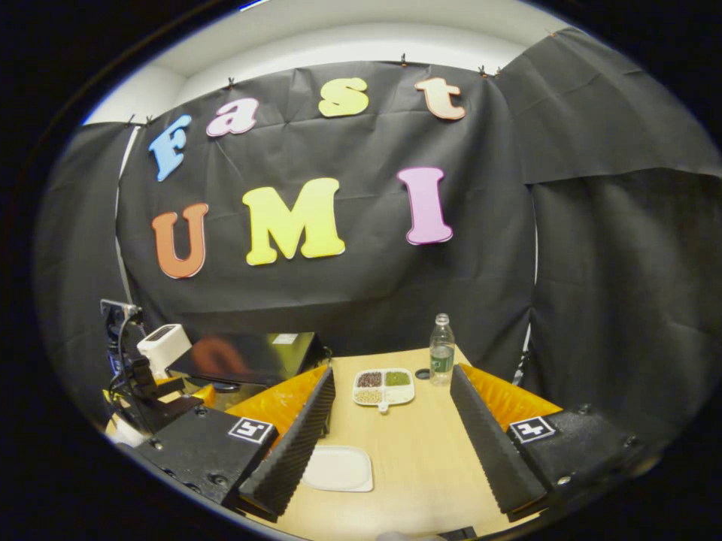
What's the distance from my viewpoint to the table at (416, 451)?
Close to 0.336 metres.
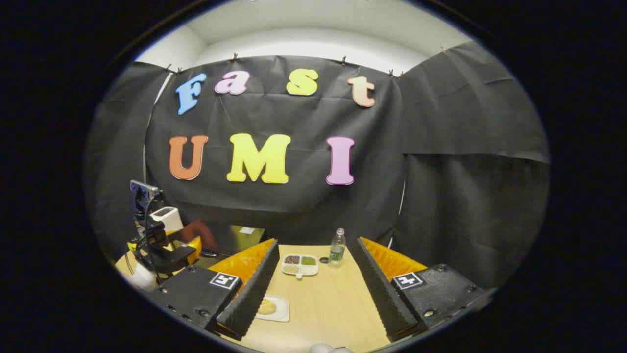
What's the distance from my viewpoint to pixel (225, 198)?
Close to 0.789 metres.
